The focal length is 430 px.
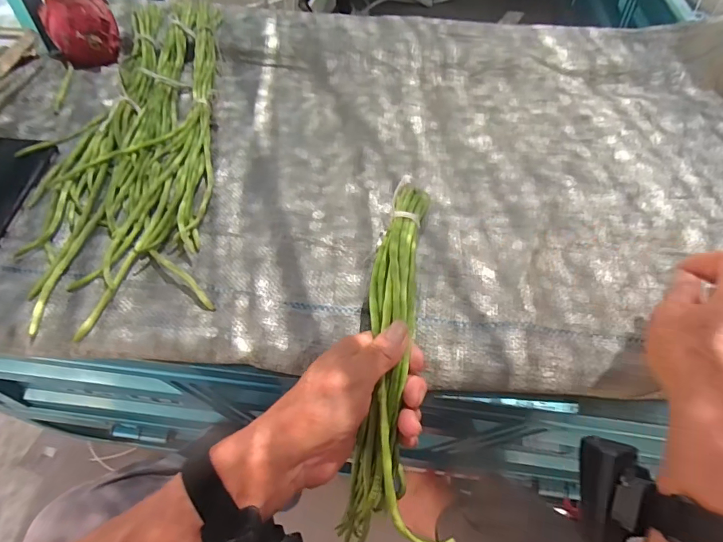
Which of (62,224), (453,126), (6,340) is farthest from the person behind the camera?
(453,126)

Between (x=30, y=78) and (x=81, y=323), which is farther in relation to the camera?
(x=30, y=78)

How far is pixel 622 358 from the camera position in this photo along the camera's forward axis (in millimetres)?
401

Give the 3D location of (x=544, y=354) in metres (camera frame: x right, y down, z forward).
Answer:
(0.161, 0.074, 0.394)

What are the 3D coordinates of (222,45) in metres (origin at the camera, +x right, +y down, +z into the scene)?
(-0.219, -0.352, 0.663)

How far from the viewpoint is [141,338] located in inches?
14.80

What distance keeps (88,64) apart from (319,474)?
2.138ft

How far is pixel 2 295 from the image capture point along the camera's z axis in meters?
0.39

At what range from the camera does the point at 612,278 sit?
458 millimetres

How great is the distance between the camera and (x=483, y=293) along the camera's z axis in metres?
0.43

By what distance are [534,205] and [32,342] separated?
528 mm

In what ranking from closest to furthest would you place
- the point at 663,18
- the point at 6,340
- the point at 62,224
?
the point at 6,340, the point at 62,224, the point at 663,18

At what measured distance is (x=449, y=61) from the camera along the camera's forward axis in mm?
677

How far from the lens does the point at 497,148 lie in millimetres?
574

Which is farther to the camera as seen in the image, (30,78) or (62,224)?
(30,78)

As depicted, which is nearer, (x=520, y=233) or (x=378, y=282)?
(x=378, y=282)

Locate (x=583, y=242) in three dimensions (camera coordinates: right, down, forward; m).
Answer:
(0.238, -0.031, 0.483)

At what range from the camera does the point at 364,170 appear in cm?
52.8

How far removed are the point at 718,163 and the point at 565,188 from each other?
209 mm

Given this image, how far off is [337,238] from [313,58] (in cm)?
35.9

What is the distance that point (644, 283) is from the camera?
1.494 feet

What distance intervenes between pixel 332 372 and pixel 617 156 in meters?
0.49

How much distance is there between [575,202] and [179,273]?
44.5 centimetres
